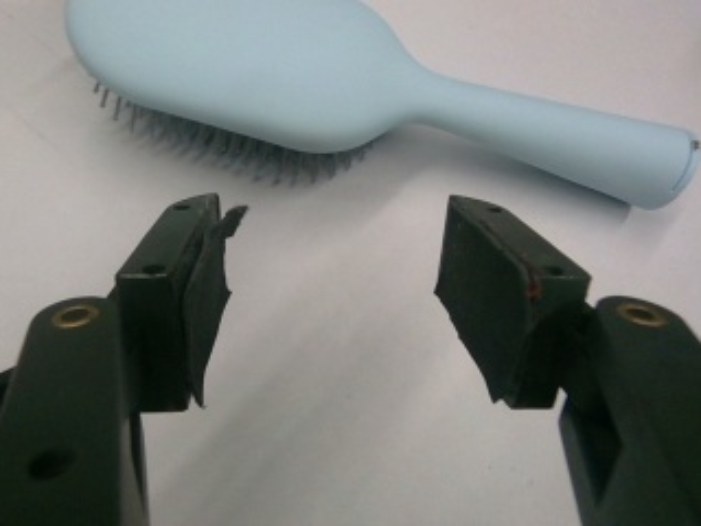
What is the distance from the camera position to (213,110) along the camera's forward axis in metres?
0.151

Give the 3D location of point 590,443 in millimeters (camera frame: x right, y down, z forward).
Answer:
(36, 27, 75)

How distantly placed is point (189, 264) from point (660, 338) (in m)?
0.076

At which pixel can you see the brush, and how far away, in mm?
(283, 75), 156 mm

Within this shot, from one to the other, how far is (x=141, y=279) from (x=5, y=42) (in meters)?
0.191

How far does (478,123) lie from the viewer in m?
0.173

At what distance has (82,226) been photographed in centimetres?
16.6

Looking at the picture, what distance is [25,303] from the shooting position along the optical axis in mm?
153

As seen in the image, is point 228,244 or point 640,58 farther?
point 640,58

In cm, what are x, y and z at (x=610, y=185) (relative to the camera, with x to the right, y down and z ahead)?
(9.5, -2.9, 18.4)

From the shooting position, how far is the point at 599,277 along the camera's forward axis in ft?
0.616

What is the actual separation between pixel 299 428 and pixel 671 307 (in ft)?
0.475

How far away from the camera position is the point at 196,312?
8.3cm

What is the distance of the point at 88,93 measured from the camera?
18.7 centimetres

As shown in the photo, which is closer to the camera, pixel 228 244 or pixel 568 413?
pixel 568 413

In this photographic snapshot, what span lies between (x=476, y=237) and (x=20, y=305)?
14.9 cm

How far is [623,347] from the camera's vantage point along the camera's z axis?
71 mm

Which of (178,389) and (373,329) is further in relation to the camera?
(373,329)
